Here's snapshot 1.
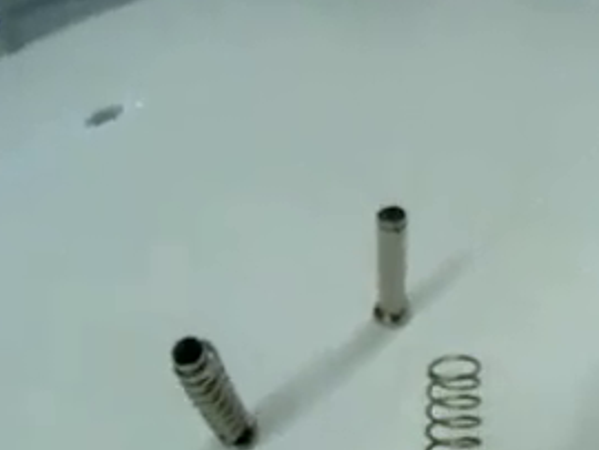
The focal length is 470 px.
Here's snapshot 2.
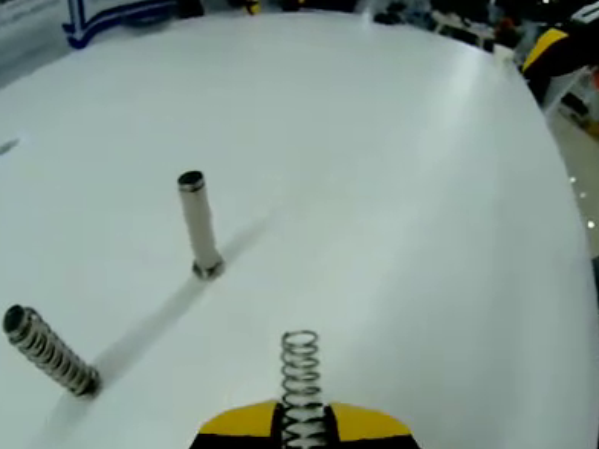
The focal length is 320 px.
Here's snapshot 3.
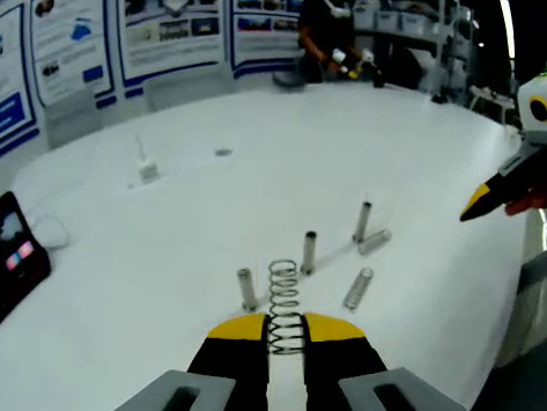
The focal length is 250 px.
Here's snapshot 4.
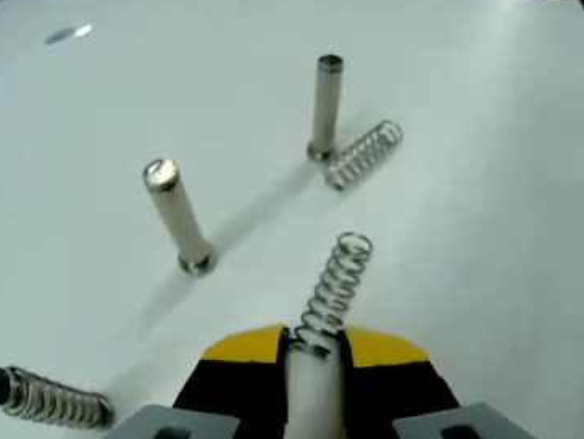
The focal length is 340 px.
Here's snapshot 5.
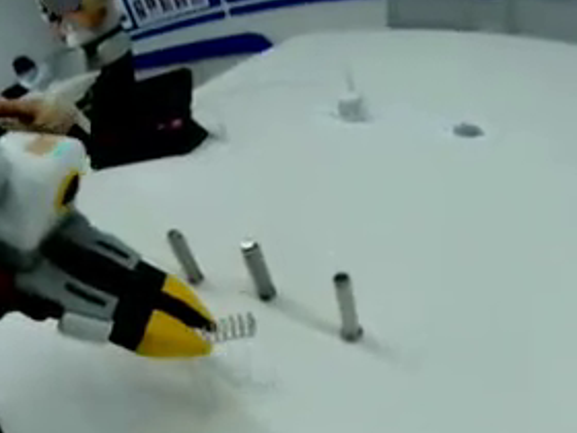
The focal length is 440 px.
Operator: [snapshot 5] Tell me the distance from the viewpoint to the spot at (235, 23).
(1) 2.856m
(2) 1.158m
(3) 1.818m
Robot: (1) 2.856m
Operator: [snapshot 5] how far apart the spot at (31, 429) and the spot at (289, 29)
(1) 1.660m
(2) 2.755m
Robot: (2) 2.755m
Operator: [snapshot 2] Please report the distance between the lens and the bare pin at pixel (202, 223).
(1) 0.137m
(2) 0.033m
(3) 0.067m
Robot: (1) 0.137m
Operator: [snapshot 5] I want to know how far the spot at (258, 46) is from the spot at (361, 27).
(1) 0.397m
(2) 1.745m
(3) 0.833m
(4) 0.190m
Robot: (3) 0.833m
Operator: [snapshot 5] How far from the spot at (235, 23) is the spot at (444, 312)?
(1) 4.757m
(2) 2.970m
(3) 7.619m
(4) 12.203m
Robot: (2) 2.970m
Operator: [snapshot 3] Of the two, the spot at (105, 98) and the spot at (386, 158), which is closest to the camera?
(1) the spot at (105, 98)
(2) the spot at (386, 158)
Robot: (2) the spot at (386, 158)
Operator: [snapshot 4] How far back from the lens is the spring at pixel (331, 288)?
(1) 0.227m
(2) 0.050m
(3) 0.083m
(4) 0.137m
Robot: (4) 0.137m
